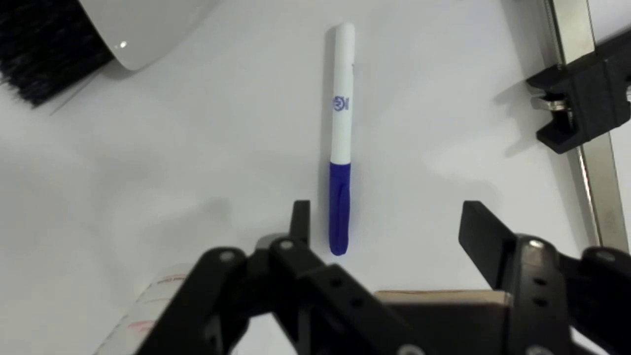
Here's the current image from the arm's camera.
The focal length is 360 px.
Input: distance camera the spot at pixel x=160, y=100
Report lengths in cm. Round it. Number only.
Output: 20
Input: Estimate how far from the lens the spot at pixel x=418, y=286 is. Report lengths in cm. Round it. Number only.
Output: 25
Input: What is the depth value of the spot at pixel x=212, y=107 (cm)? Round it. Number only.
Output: 20
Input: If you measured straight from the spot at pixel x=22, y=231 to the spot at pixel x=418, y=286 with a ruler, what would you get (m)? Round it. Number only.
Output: 0.26
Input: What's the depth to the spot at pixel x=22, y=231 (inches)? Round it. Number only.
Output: 9
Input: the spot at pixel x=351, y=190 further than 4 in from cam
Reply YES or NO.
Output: YES
